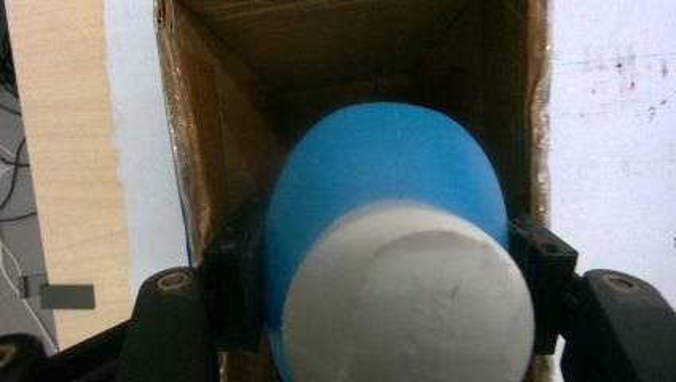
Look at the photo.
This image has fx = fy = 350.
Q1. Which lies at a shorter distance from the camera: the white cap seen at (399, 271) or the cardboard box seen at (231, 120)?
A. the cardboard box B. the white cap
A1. B

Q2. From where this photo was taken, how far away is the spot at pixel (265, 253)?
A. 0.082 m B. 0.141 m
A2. A

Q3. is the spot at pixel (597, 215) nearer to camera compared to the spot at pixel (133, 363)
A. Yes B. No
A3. B

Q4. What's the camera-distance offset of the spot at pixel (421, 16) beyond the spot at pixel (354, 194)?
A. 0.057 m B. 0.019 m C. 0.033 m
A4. A

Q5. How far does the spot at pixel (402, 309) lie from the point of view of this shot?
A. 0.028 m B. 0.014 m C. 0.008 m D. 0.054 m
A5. D

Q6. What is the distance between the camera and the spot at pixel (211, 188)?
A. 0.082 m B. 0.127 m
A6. A

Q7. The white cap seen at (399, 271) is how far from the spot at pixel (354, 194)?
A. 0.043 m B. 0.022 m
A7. B

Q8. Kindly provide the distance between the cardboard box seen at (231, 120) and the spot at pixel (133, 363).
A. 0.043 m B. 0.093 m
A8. B

